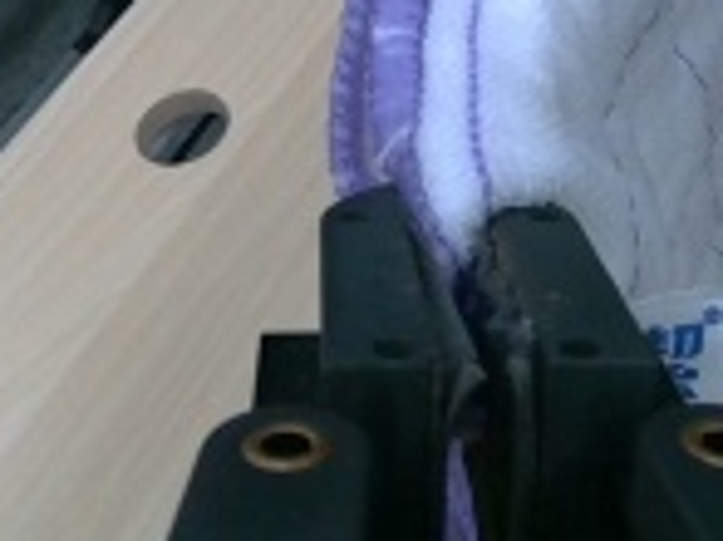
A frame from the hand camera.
Between the point at (440, 213) and the point at (563, 356), the one lying at greater depth is the point at (440, 213).
Comparing how far the point at (509, 386) and the point at (228, 2) are from the camera, the nearer is the point at (509, 386).
Checking the point at (263, 90) against the point at (454, 361), the one with less depth is the point at (454, 361).
Straight-line distance, the point at (563, 356) to the point at (440, 213): 2.7 cm.
